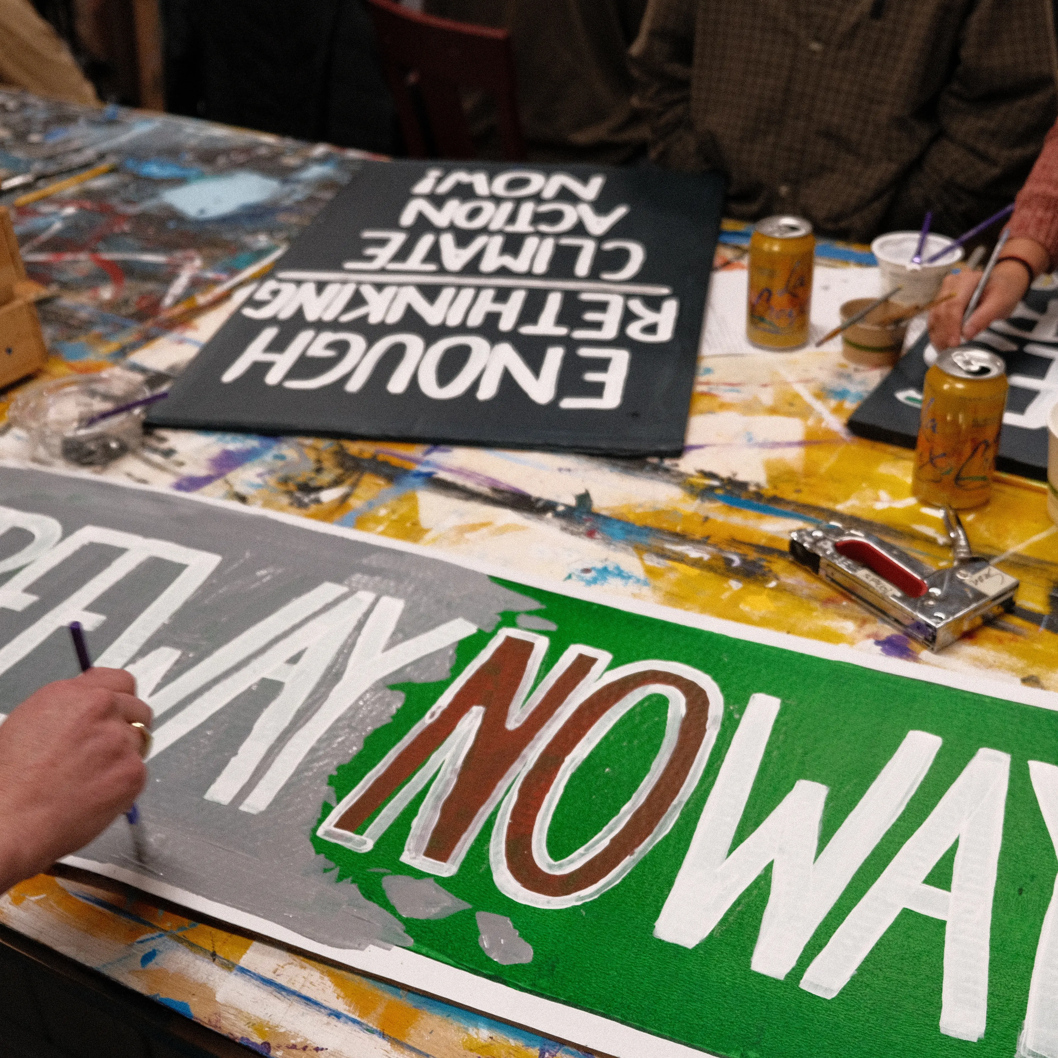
From the lens, the yellow beer can seen at <960, 428> is about 99.6 cm away.
The picture puts the paintbrush seen at <86, 666> at a depth of 79.5 cm.
In the real scene, the paintbrush seen at <86, 666> and the yellow beer can seen at <960, 428> are separated by 60.7 cm, point to point.
The camera sees pixel <674, 353> at a depth of 122.1 cm.
Pixel <215, 757> appears at a camera distance of 84.2 cm.
The z-distance from the camera to pixel <789, 925> is 74.2 cm.
Along the camera's viewing axis, pixel <972, 85> is 155.2 cm out.
